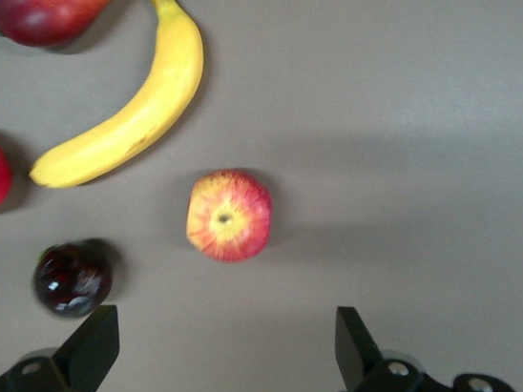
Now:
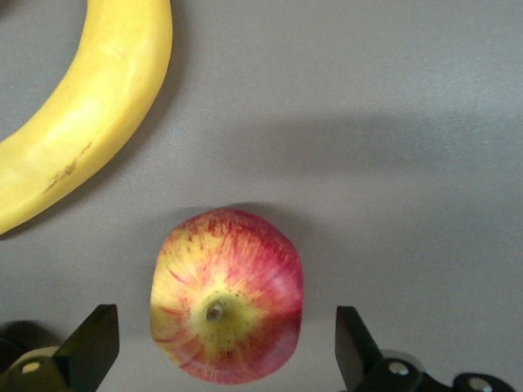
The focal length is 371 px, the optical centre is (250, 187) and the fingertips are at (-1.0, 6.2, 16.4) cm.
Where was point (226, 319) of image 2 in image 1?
[229, 222]
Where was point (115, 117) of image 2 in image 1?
[170, 112]
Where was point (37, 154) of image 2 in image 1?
[124, 130]
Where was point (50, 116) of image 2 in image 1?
[133, 109]
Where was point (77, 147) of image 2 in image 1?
[148, 127]
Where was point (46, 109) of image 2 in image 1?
[131, 104]
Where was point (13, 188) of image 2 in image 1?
[109, 149]
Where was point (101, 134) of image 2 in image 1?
[162, 121]
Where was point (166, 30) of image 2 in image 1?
[200, 63]
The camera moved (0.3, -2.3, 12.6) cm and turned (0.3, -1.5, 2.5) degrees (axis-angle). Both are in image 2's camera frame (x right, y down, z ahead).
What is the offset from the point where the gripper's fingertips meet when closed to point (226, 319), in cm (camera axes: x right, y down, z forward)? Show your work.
Match in image 1: (229, 222)
Lens distortion: small
Corrected for the turn = (229, 222) rotated by (-0.3, 1.5, -2.5) degrees = (240, 225)
Shift in y = 225 - 319 = -94 px
Pixels from centre = 225 - 187 = 38 px
Depth = (focal length * move down - pixels from centre * move ahead) / shift = (371 * (-2.3) - 38 * 12.6) / (-94) = (-853.3 - 478.8) / (-94) = -1332.1 / (-94) = 14.2 cm
Right of the camera = (x - centre x) * depth / focal length = (226 - 250) * 14.2 / 371 = -0.9 cm
Down from the camera = (y - centre y) * depth / focal length = (319 - 187) * 14.2 / 371 = 5.1 cm
From the fingertips = (right, down, depth) - fingertips = (-0.9, 5.1, 14.2) - (-1.0, 6.2, 16.4) = (0.1, -1.1, -2.2) cm
Would closing now pinch that exact spot? maybe
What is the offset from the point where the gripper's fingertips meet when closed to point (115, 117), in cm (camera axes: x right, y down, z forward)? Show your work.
Match in image 1: (170, 112)
Lens distortion: small
Corrected for the turn = (170, 112) rotated by (-0.3, 1.5, -2.5) degrees = (177, 118)
Shift in x = 177 - 115 = 62 px
Pixels from centre = 177 - 250 = -73 px
Depth = (focal length * move right - pixels from centre * move ahead) / shift = (371 * 0.3 - (-73) * 12.6) / 62 = (111.3 - (-919.8)) / 62 = 1031.1 / 62 = 16.6 cm
Right of the camera = (x - centre x) * depth / focal length = (115 - 250) * 16.6 / 371 = -6.0 cm
Down from the camera = (y - centre y) * depth / focal length = (117 - 187) * 16.6 / 371 = -3.1 cm
From the fingertips = (right, down, depth) - fingertips = (-6.0, -3.1, 16.6) - (-1.0, 6.2, 16.4) = (-5.0, -9.3, 0.2) cm
Would closing now pinch that exact spot? no
